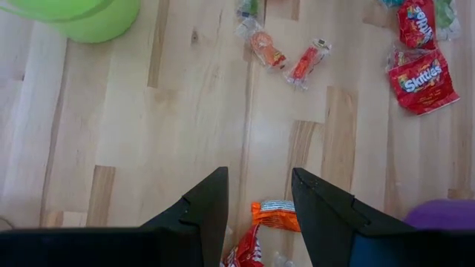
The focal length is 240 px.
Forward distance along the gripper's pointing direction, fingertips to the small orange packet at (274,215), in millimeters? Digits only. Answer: 124
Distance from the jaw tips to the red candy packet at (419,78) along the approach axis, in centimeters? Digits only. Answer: 21.6
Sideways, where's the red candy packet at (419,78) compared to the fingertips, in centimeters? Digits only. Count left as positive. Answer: -22.0
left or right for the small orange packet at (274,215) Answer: right
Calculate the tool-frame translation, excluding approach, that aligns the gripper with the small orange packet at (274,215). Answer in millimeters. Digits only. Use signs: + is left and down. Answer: -29, 119
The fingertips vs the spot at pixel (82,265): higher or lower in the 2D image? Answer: higher
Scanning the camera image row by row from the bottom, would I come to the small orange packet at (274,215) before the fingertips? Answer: yes
